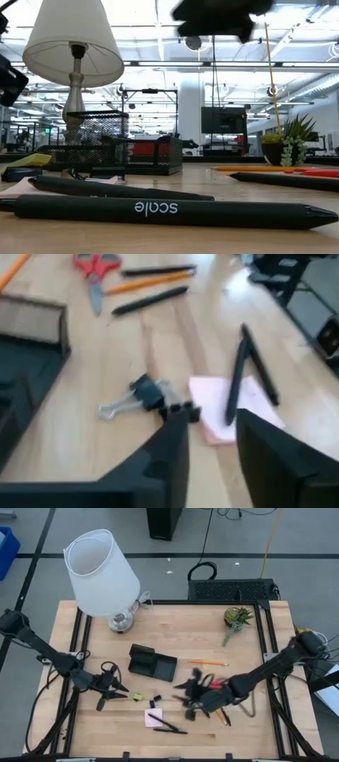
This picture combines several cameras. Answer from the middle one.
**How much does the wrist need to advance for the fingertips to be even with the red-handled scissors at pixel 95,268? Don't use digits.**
thirty-four centimetres

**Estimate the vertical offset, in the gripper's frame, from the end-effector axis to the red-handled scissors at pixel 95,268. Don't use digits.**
up six centimetres

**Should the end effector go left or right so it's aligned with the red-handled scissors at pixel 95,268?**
left

